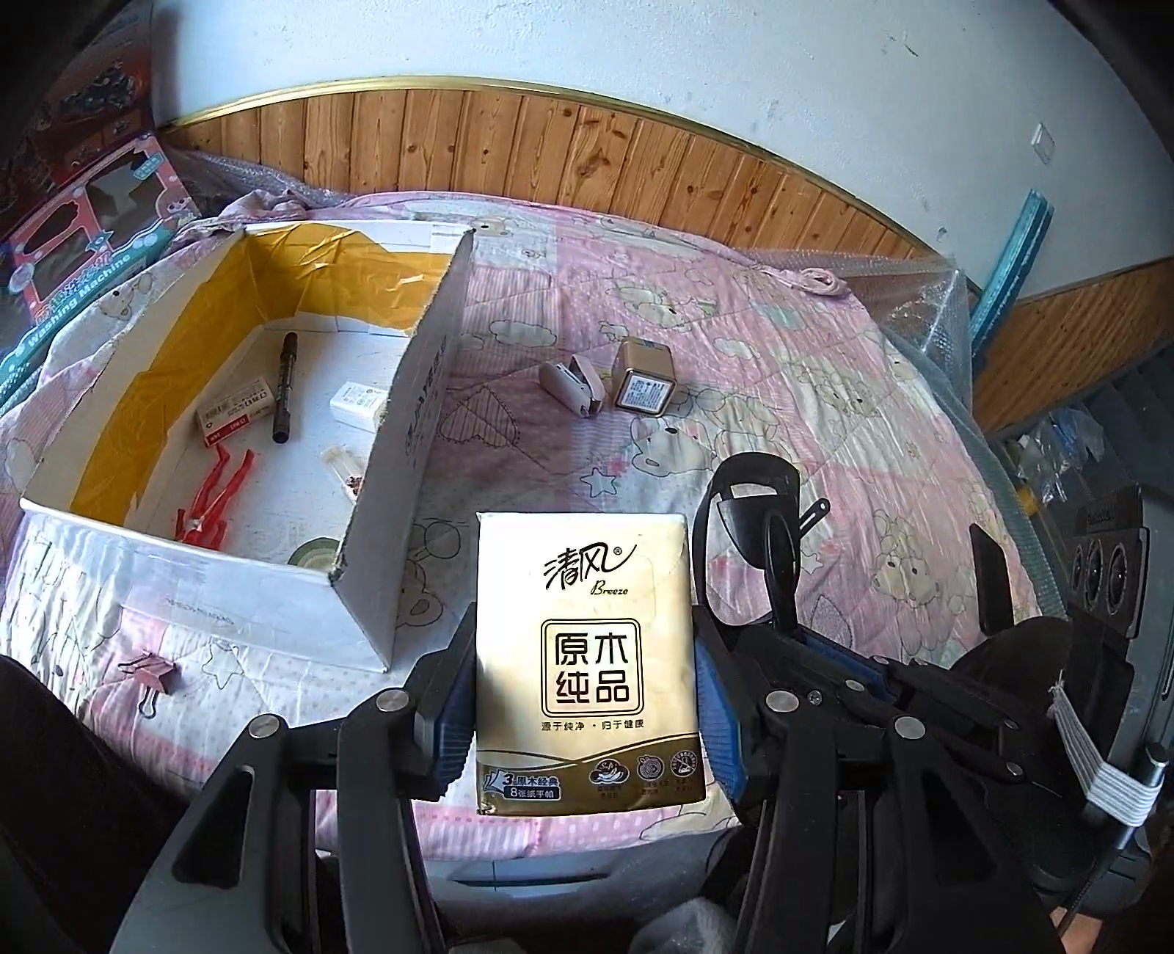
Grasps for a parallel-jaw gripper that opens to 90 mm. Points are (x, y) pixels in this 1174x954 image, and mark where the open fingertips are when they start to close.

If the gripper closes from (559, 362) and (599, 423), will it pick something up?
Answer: Yes

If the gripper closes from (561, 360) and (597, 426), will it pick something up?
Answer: Yes

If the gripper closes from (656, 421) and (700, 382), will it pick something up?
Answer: No

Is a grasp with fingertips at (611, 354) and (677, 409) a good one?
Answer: Yes

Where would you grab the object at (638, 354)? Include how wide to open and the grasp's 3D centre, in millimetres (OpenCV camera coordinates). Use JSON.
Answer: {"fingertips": [[598, 378], [676, 393]], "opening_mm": 75, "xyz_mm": [47, -101, 397]}

